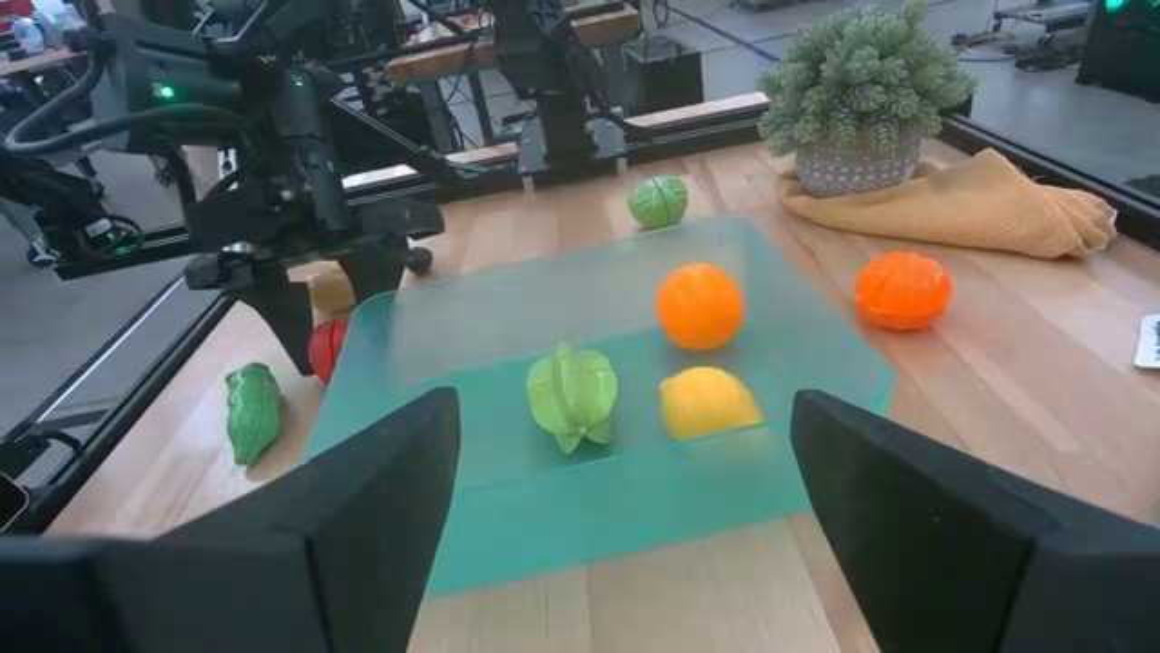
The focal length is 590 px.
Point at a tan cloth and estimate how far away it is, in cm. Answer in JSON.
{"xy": [968, 205], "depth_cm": 41.4}
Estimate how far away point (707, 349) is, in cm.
36.2
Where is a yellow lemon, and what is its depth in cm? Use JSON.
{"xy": [707, 399], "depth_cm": 29.1}
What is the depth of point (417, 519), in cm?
8.4
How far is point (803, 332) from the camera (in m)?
0.316
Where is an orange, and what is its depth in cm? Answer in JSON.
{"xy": [698, 296], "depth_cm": 35.0}
